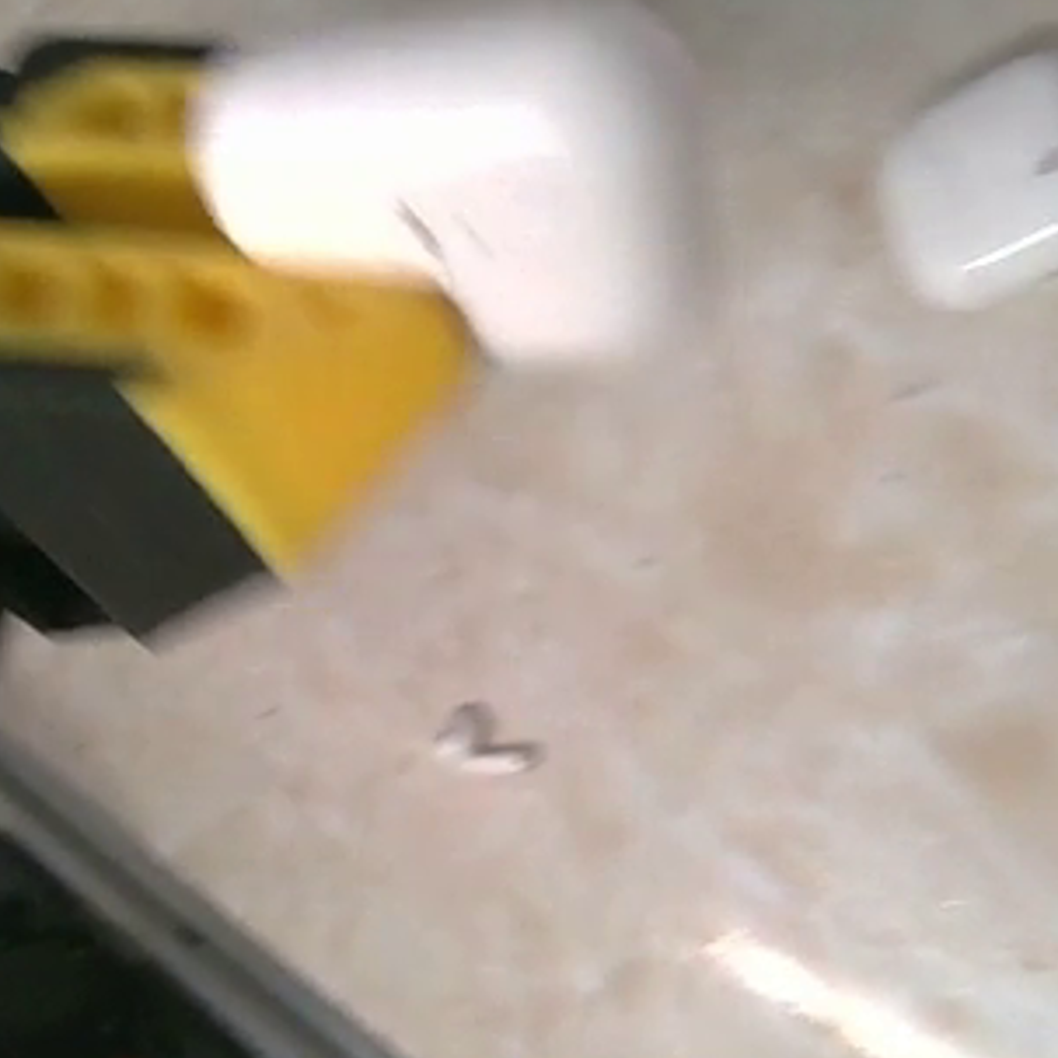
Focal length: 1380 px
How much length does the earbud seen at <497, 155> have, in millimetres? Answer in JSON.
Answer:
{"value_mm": 56}
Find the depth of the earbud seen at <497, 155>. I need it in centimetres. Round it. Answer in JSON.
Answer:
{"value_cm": 14}
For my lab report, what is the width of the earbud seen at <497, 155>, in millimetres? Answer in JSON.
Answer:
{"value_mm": 34}
